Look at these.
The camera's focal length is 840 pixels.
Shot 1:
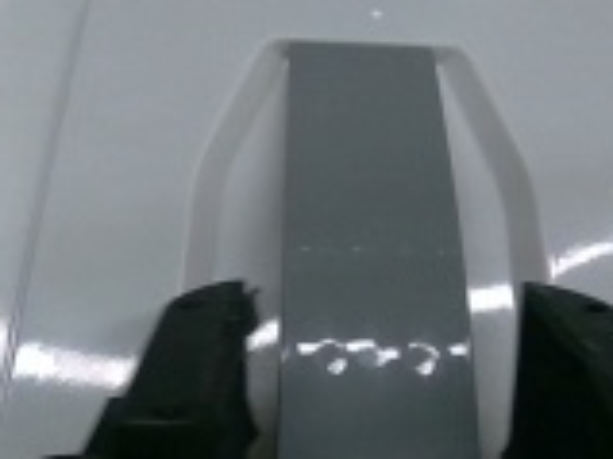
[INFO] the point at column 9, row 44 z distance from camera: 158 millimetres.
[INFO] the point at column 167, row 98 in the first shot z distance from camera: 153 millimetres.
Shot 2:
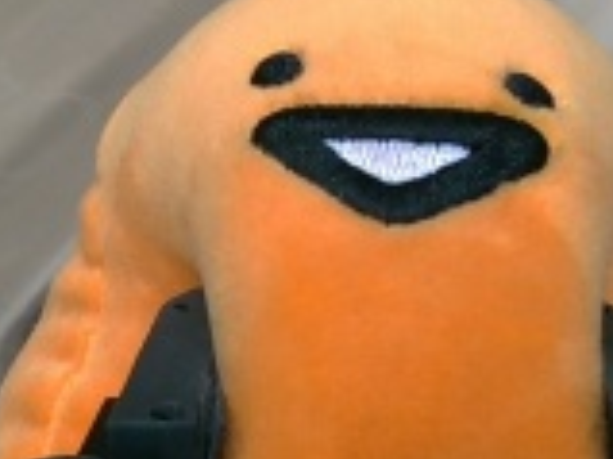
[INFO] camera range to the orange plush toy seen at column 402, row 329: 83 millimetres.
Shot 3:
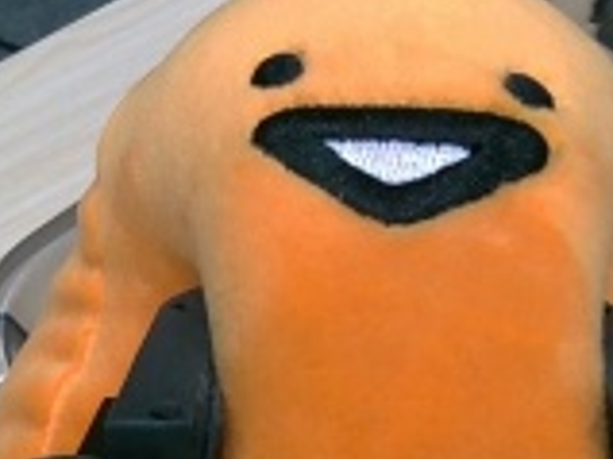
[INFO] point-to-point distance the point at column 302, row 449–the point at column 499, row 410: 19 millimetres.
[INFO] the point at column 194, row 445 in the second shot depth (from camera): 75 millimetres.
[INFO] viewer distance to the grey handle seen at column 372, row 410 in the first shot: 90 millimetres.
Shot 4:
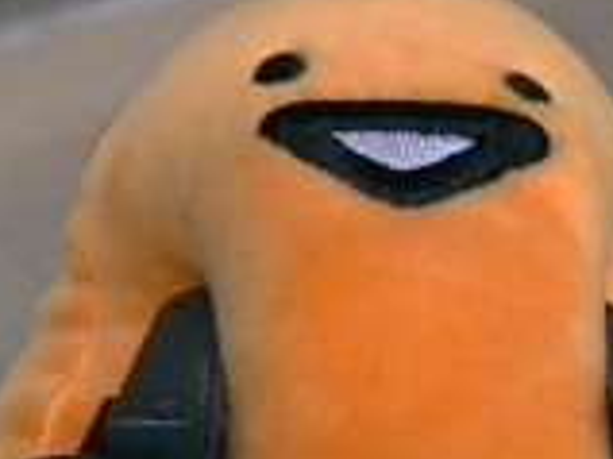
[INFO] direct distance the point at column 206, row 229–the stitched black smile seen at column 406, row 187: 23 millimetres.
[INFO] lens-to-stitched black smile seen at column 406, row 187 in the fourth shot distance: 89 millimetres.
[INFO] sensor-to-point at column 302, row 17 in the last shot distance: 107 millimetres.
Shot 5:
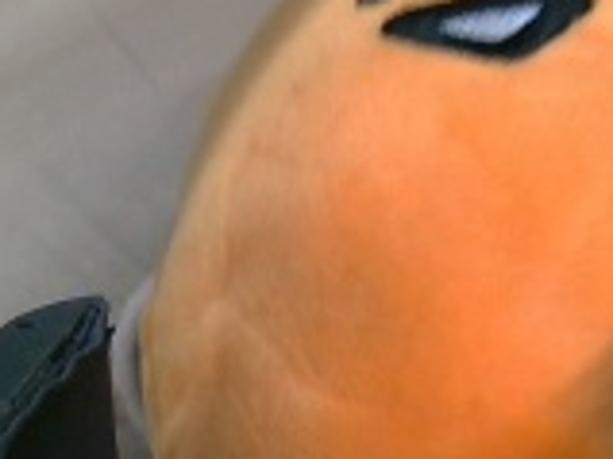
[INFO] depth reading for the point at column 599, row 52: 97 millimetres.
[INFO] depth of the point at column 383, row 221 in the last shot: 95 millimetres.
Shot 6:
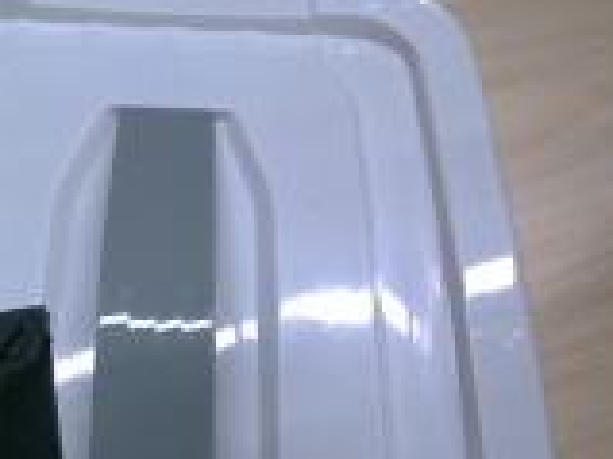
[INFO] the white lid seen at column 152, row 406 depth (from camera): 169 millimetres.
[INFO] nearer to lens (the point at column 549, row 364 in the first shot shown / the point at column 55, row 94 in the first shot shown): The point at column 549, row 364 in the first shot shown.
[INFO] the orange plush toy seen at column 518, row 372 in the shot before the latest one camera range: 89 millimetres.
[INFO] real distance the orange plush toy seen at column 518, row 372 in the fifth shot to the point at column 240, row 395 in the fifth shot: 32 millimetres.
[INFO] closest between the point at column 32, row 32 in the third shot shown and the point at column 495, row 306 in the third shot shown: The point at column 495, row 306 in the third shot shown.
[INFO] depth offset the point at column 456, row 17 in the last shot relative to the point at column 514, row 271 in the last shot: 58 millimetres.
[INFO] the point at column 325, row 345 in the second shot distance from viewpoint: 82 millimetres.
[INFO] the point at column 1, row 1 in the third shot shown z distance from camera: 1450 millimetres.
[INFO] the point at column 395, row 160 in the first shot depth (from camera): 113 millimetres.
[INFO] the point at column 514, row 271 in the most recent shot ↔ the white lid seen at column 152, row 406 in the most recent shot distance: 96 millimetres.
